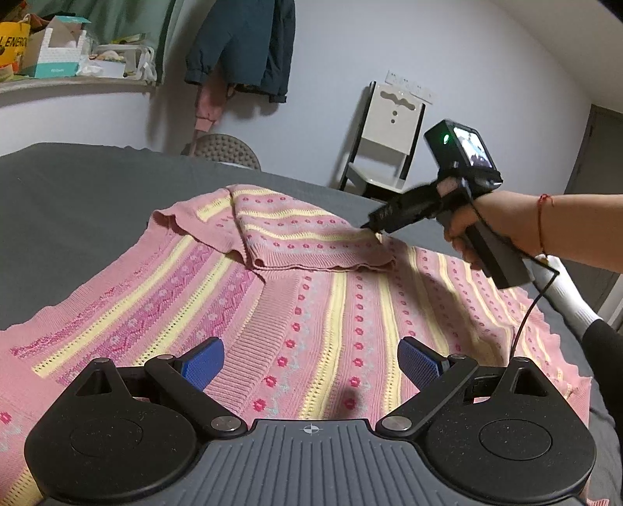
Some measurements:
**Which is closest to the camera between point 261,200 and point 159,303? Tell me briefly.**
Looks like point 159,303.

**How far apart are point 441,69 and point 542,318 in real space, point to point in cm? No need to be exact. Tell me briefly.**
Looks like 166 centimeters.

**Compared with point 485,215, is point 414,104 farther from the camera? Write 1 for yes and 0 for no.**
1

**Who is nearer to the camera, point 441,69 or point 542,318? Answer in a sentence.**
Point 542,318 is closer.

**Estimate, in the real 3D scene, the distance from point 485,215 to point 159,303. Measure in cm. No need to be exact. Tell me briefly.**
Around 26 centimeters, point to point.

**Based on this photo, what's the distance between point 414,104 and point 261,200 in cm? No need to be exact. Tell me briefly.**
Best guess: 153 centimeters.

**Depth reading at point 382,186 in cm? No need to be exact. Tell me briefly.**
About 119 centimeters from the camera.

